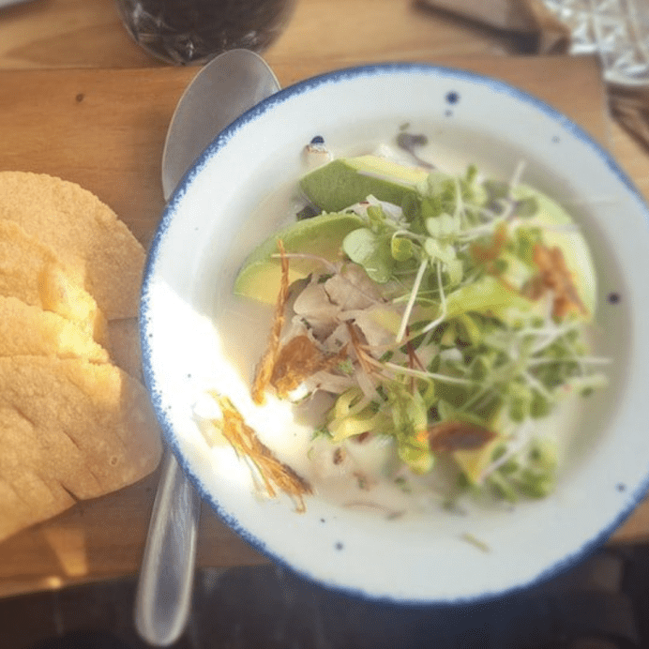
The white ceramic dish at [236, 333] sits 42.8 cm from the camera.
The distance from the camera to the avocado slice at [294, 243] is 40.7 cm.
Pixel [203, 46] is at a depth of 44.8 cm.
Seen from the camera, pixel [238, 240] lies at a depth of 42.8 cm.
distance from pixel [203, 46] to the avocado slice at [294, 243] is roughly 9.0 cm
